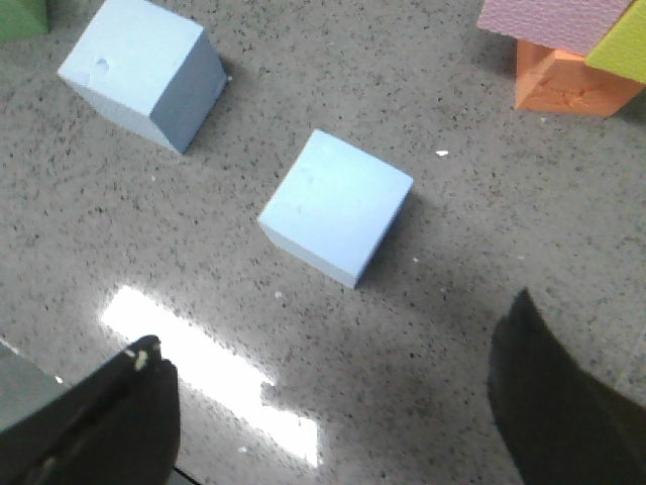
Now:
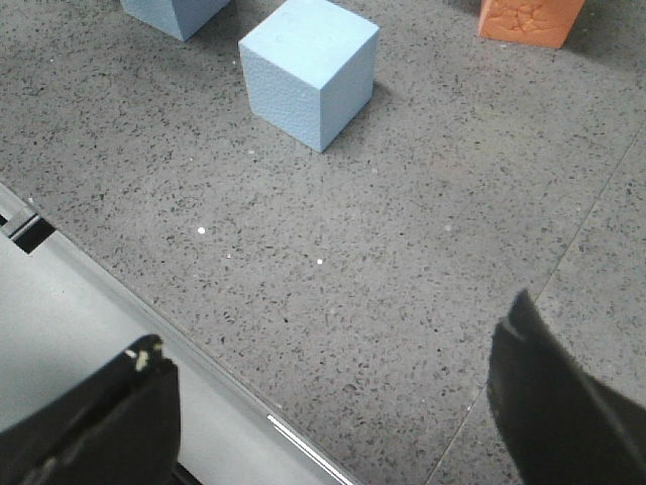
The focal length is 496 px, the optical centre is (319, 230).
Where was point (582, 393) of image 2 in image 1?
on the gripper
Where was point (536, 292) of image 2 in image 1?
hidden
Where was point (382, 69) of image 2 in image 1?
[408, 167]
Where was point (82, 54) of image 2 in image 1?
[72, 180]
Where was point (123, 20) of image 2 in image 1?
[108, 126]
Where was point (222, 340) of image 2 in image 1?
out of view
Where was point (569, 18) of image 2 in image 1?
[625, 98]
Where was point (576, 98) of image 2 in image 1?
[628, 187]
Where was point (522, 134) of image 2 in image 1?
[568, 243]
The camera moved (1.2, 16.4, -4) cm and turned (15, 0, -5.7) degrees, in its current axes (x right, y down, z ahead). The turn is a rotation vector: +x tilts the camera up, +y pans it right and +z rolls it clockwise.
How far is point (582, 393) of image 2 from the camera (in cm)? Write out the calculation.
In image 1: it moves with the camera, so can't triangulate
Depth ≈ 8.2 cm
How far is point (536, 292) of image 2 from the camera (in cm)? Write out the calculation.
In image 1: hidden, so can't triangulate
Depth ≈ 27.9 cm
